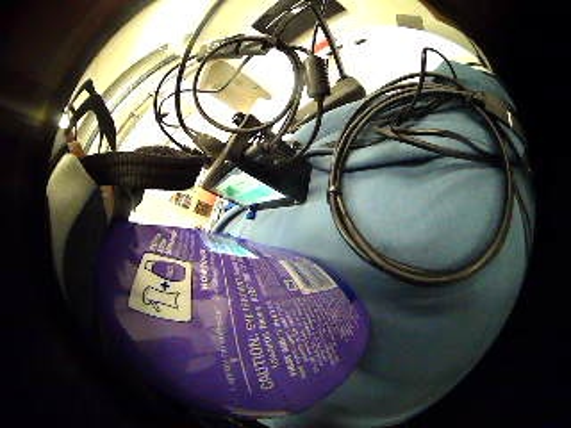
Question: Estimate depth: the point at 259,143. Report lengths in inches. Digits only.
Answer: 3.7

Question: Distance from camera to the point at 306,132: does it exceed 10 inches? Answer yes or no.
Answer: No.

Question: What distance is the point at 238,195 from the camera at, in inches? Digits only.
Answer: 7.2

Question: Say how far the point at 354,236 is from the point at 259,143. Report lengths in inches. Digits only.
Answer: 3.7

